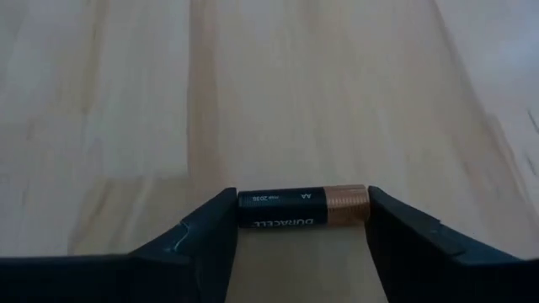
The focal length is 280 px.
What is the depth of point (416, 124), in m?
0.125
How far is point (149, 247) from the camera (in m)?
0.062
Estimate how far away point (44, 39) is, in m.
0.148
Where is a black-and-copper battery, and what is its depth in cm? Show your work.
Position in the image: (303, 209)
Edges: (302, 187), (304, 225)
Span in the image = sqrt((304 - 302)^2 + (225 - 187)^2) = 38 px
Actual span ≈ 1.3 cm
Distance = focal length * actual span / span in the image = 280 * 1.3 / 38 = 9.6 cm
